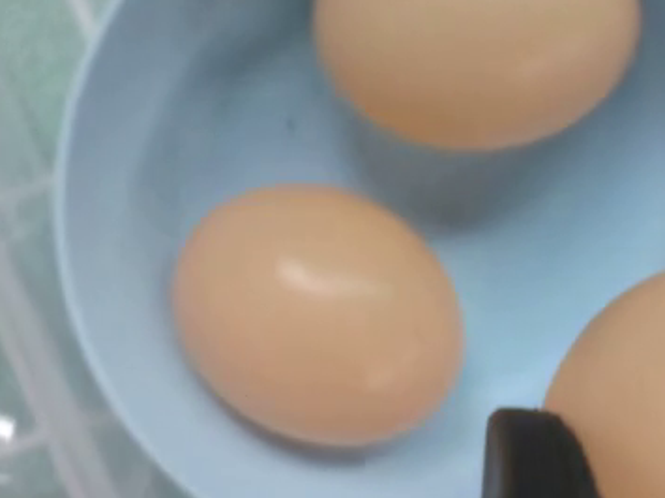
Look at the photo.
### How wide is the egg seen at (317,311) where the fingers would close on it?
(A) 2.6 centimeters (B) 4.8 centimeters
(B) 4.8 centimeters

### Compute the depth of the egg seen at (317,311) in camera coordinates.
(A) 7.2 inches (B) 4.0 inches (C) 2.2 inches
(A) 7.2 inches

